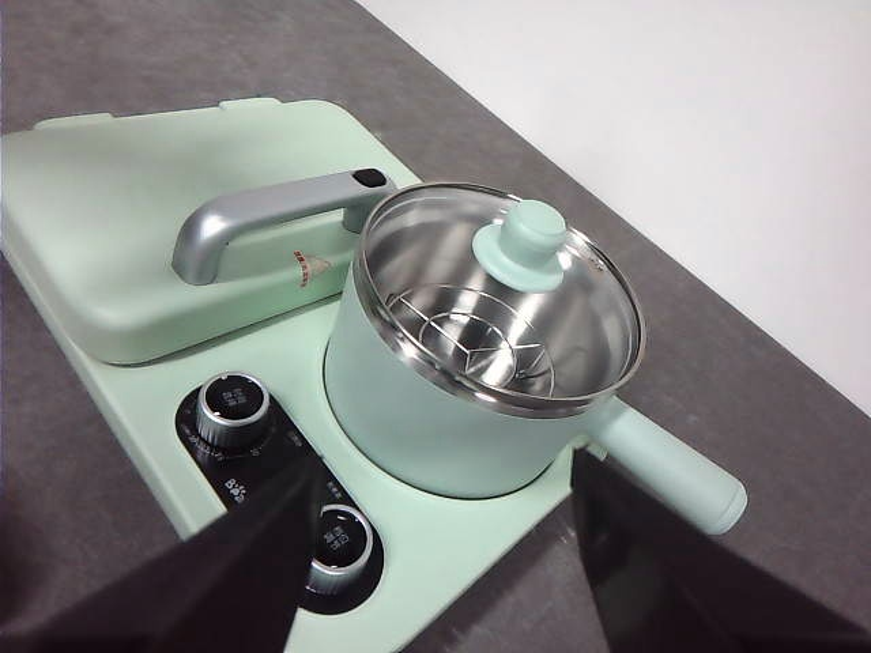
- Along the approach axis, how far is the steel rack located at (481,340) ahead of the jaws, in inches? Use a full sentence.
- Depth-wise, along the approach, the steel rack located at (481,340) lies in front of the fingers by 9.5 inches.
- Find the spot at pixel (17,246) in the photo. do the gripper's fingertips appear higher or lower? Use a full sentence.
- In the photo, the gripper's fingertips appear lower than the spot at pixel (17,246).
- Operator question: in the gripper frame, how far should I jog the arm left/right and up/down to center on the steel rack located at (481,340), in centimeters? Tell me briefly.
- It's 2.1 centimeters to the right and 7.3 centimeters down.
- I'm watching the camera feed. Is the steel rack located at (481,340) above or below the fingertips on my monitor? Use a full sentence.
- The steel rack located at (481,340) appears above the fingertips in the picture.
